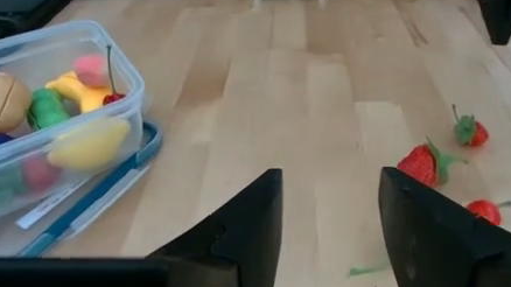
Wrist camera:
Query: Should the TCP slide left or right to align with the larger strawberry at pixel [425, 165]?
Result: right
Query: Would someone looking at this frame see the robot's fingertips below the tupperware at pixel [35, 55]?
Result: yes
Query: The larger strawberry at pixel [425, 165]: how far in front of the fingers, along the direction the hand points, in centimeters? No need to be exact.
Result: 17cm
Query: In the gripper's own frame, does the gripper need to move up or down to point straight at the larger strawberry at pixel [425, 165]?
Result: down
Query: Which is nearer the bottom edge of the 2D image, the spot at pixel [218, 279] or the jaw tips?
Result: the spot at pixel [218, 279]
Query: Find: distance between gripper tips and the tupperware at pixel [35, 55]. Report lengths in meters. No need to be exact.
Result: 0.37m
